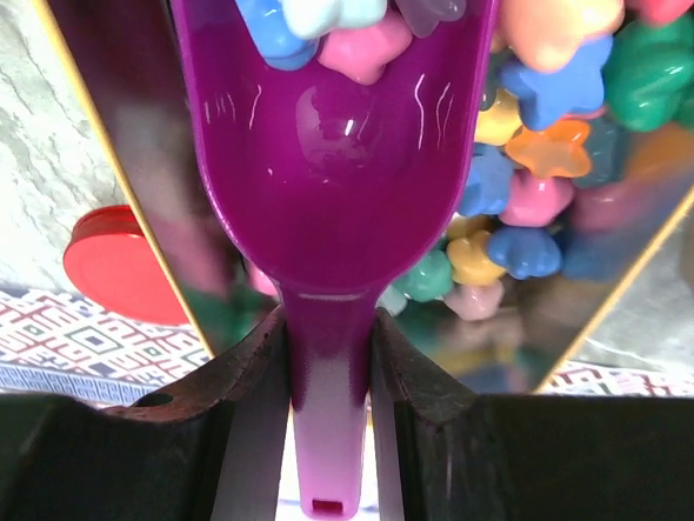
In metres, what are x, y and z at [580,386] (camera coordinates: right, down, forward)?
(0.135, 0.073, 0.266)

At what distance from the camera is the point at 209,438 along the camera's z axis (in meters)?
0.064

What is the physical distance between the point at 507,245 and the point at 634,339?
0.415ft

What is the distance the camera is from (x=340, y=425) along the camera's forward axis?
13.5cm

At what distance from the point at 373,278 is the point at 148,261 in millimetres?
105

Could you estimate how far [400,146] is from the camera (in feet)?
0.374

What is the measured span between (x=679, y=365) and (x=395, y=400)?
0.789 feet

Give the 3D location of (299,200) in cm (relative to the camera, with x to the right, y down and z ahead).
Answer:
(-1.2, -1.5, 11.6)

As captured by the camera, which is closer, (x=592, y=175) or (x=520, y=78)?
(x=520, y=78)

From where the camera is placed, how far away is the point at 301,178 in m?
0.117

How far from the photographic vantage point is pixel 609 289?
0.123 m

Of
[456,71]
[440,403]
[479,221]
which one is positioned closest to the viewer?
[440,403]

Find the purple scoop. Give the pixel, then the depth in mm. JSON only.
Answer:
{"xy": [333, 155], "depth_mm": 117}

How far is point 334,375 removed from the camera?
0.125 metres

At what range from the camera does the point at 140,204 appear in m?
0.100

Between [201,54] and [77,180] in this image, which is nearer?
[201,54]

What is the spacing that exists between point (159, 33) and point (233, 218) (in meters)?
0.044

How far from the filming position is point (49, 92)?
0.445 ft
